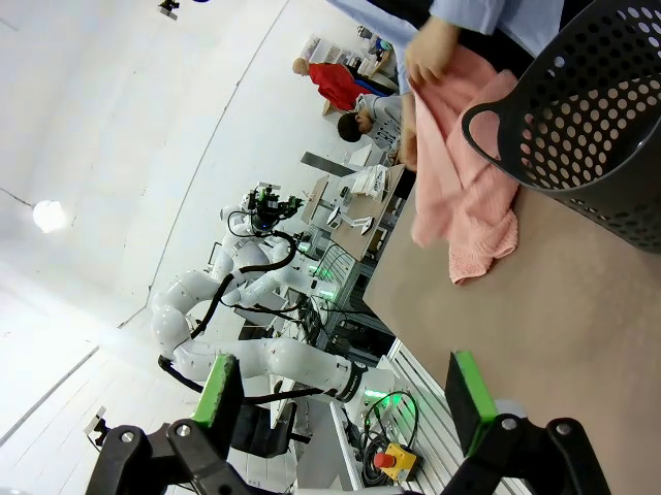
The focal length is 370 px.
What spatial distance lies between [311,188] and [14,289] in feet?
13.18

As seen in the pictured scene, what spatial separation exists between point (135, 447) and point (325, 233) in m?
4.37

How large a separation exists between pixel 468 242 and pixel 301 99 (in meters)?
4.34

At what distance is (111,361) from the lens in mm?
3271

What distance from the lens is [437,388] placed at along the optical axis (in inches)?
34.42

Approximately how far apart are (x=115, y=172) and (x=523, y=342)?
4975mm

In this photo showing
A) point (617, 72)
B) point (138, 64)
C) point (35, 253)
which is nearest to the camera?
point (617, 72)

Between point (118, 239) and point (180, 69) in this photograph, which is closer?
point (180, 69)

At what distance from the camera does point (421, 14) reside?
0.65m

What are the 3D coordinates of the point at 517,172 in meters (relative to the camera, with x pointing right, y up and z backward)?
(0.185, 0.083, -0.337)

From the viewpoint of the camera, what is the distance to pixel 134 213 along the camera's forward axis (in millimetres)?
4411

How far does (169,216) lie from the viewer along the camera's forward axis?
179.10 inches

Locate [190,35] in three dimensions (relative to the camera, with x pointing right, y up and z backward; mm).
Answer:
(-1812, 2791, -3916)

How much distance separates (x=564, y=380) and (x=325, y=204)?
4.06 meters

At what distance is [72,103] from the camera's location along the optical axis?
3.74 meters

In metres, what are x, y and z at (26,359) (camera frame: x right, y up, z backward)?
(-2.722, -0.924, -2.404)

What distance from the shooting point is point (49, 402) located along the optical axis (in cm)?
217.1

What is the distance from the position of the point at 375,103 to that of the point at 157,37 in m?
3.29

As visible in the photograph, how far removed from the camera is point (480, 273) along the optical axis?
0.65 m

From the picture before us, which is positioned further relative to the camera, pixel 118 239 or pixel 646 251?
pixel 118 239

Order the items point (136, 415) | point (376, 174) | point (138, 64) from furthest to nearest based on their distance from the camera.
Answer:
point (138, 64) > point (136, 415) > point (376, 174)

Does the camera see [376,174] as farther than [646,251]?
Yes

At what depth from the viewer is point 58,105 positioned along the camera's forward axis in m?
3.67
